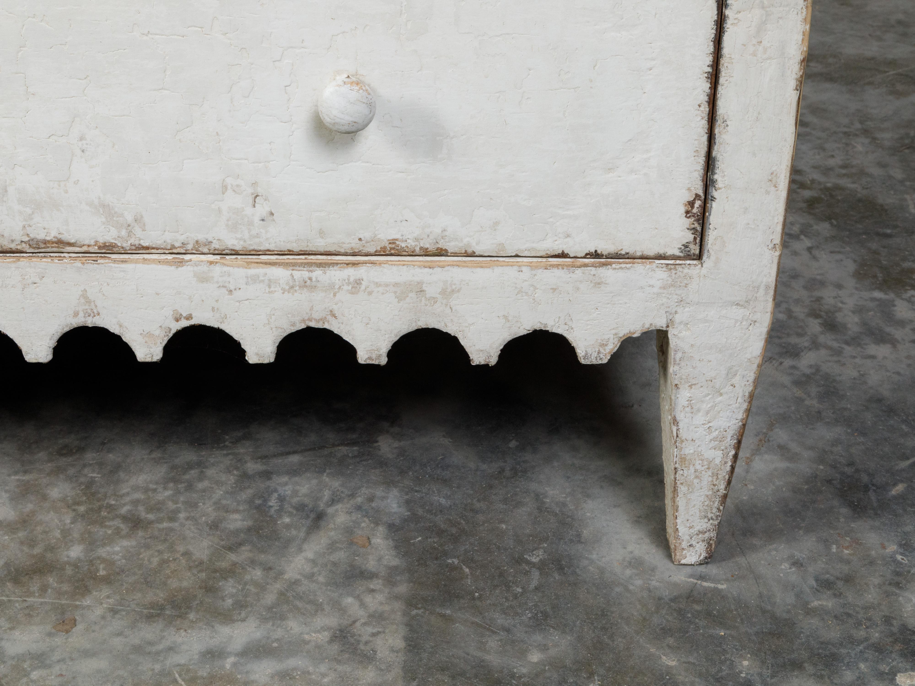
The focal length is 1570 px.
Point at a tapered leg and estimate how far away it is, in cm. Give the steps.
Pixel: (703, 424)
Opposite edges: (686, 564), (716, 320)
Apparent size = sqrt((716 - 686)**2 + (564 - 320)**2) = 246 px
True size ~ 15.8 cm
Distance = focal length * true size / apparent size = 1570 * 15.8 / 246 = 100.8 cm
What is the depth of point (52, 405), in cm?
121.0
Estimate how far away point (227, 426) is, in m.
1.192
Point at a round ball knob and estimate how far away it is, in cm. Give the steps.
Pixel: (347, 105)
Opposite edges: (344, 133), (349, 75)
Apparent size = sqrt((349 - 344)**2 + (133 - 75)**2) = 58 px
True size ~ 3.3 cm
Distance = focal length * true size / apparent size = 1570 * 3.3 / 58 = 89.3 cm
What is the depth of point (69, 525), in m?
1.073
